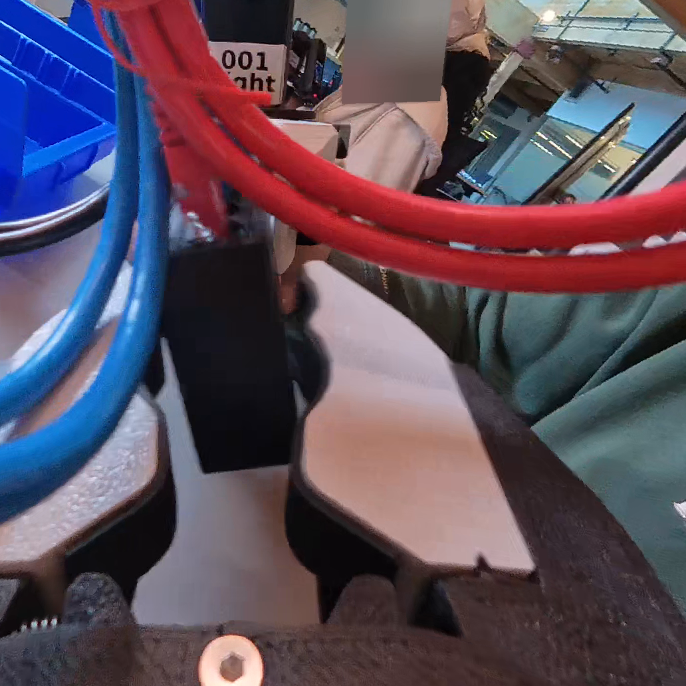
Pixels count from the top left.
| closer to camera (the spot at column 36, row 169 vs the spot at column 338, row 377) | The spot at column 338, row 377 |
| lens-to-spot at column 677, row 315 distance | 15.5 inches |
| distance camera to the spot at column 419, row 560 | 2.7 inches |
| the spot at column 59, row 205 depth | 14.8 inches |
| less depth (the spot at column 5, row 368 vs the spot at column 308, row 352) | The spot at column 308, row 352 |
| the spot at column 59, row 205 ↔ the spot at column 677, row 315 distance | 17.2 inches |
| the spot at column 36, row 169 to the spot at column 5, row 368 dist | 5.2 inches |
